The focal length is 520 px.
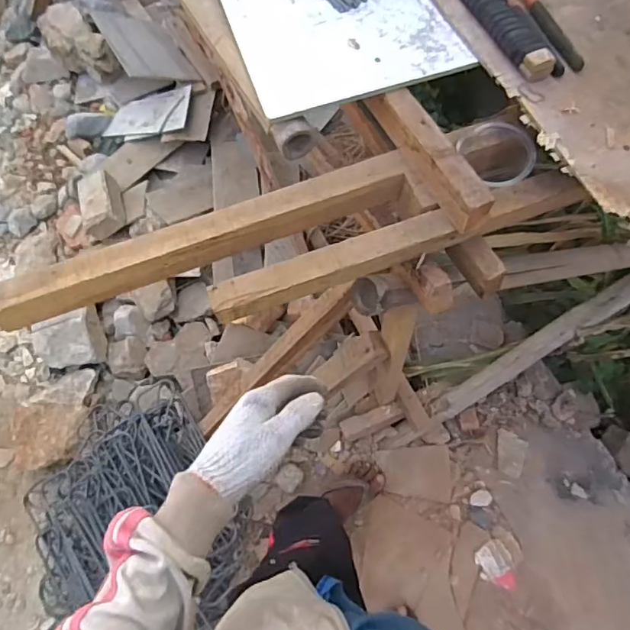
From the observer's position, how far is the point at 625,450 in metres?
1.834

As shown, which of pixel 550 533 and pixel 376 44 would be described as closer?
pixel 376 44

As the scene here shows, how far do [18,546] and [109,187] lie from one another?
39.62 inches

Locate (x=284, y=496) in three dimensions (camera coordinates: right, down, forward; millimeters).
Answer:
(-81, 446, 1399)

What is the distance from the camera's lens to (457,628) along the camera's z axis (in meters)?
1.316

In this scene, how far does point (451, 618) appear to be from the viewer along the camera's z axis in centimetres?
132.4

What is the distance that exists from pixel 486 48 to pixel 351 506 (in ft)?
3.406

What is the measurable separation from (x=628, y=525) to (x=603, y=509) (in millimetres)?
57

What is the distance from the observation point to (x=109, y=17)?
5.898 feet

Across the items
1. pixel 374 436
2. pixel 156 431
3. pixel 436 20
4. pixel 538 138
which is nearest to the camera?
pixel 538 138

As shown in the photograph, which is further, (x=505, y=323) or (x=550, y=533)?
(x=505, y=323)

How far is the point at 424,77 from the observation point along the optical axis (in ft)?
2.031

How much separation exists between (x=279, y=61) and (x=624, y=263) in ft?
2.965

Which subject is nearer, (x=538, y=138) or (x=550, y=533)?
(x=538, y=138)

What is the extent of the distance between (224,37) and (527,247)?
3.186ft

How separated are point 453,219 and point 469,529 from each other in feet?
3.319

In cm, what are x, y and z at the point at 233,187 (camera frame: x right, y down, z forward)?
(-25.6, -40.9, 158.3)

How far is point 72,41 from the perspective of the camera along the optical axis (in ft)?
5.873

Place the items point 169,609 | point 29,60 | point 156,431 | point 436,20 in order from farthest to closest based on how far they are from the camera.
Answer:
point 29,60 > point 156,431 > point 436,20 > point 169,609

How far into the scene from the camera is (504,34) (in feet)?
1.964

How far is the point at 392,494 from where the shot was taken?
4.631ft

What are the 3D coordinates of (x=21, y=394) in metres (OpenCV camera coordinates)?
(-0.852, 0.216, 1.518)

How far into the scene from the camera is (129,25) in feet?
5.849
